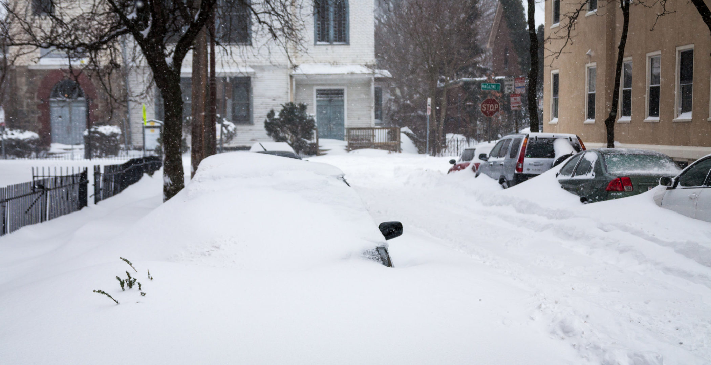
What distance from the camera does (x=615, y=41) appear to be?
1884cm

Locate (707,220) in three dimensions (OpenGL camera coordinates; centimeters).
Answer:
(457, -49, -729)

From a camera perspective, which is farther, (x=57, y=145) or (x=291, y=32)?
(x=57, y=145)

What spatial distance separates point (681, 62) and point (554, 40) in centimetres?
767

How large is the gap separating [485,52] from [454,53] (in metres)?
6.63

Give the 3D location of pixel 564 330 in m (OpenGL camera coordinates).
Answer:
(1.62, -1.15, -4.35)

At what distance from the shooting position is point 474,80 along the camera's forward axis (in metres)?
39.0

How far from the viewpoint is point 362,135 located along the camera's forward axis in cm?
3300

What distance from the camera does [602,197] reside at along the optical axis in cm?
982

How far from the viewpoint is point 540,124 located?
37.1 m

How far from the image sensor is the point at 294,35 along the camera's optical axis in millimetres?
15703

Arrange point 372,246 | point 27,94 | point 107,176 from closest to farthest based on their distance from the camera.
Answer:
point 372,246
point 107,176
point 27,94

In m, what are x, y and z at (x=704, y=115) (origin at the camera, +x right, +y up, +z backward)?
(9.27, 1.77, -14.92)

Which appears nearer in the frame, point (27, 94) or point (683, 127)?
point (683, 127)

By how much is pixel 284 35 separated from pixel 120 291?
12.6 meters

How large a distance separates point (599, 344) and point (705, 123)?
13.4 m

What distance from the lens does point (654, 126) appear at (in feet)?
55.4

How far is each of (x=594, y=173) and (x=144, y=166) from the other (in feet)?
50.6

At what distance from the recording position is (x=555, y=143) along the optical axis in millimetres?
13688

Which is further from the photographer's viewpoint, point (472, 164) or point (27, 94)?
point (27, 94)

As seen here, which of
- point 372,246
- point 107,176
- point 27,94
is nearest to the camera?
point 372,246

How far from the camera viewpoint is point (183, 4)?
1295cm

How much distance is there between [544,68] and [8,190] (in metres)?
20.6
